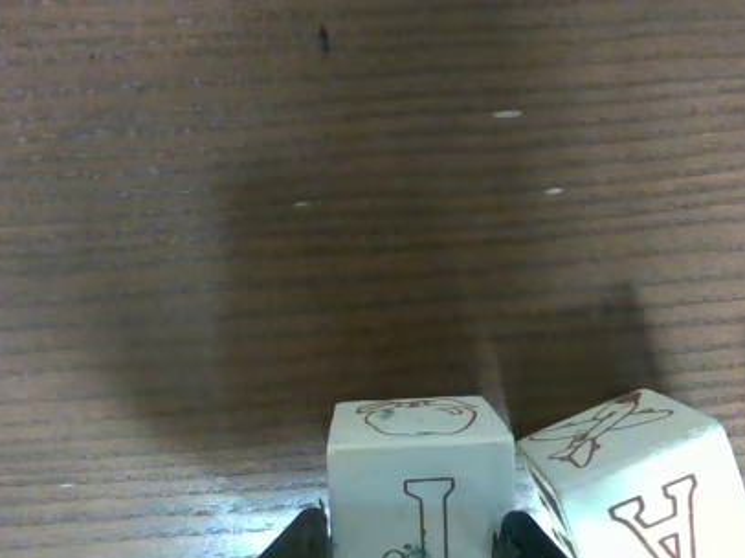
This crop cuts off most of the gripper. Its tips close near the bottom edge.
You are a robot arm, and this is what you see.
TCP correction for the white block at (419, 450): 2 mm right, 16 mm up.
range to the white block at (419, 450): 90 mm.
